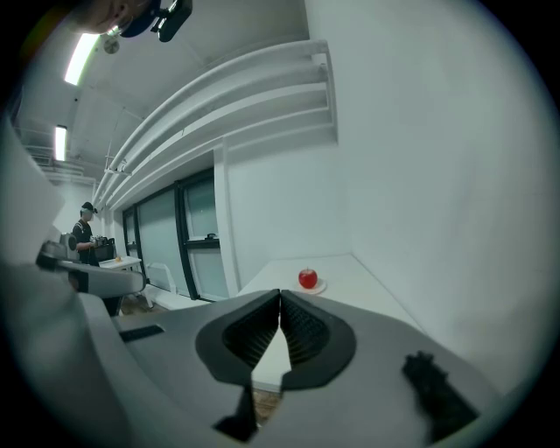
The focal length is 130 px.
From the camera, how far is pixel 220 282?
1406 millimetres

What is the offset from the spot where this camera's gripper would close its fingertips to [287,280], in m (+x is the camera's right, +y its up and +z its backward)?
(0.034, -0.228, -0.508)

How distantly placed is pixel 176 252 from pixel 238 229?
1.321 m

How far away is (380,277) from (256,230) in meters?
0.820

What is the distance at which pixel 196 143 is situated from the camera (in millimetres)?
1126

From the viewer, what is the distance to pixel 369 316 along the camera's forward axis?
6.2 centimetres

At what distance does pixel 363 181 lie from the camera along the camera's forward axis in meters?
0.562

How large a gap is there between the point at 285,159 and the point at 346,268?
32.90 inches

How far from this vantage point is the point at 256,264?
0.992 metres

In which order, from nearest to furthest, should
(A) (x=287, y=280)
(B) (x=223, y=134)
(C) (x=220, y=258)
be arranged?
(A) (x=287, y=280) → (B) (x=223, y=134) → (C) (x=220, y=258)

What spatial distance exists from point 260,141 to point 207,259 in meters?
1.387

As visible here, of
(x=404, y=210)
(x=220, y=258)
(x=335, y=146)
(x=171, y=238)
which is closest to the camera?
(x=404, y=210)

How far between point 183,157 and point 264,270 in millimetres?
1403

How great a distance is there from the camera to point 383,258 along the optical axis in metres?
0.431

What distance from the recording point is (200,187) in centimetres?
143.8

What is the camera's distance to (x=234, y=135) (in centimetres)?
102.5

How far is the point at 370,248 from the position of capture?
55.4 centimetres

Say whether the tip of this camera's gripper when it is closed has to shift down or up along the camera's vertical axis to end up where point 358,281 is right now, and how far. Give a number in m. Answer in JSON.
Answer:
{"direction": "down", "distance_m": 0.199}

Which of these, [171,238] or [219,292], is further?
[171,238]

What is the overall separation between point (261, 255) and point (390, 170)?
0.923m

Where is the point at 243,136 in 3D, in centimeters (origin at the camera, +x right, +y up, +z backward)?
(-33.1, 74.8, -100.6)

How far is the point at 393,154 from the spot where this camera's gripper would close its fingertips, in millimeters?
477

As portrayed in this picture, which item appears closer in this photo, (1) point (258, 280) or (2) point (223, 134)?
(1) point (258, 280)

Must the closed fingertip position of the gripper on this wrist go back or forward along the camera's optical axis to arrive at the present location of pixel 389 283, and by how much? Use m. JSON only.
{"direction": "forward", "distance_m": 0.268}

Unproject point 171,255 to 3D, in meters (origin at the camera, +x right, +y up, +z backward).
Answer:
(-1.644, -0.477, -1.597)

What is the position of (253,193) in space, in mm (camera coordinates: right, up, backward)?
(-219, 225, -990)
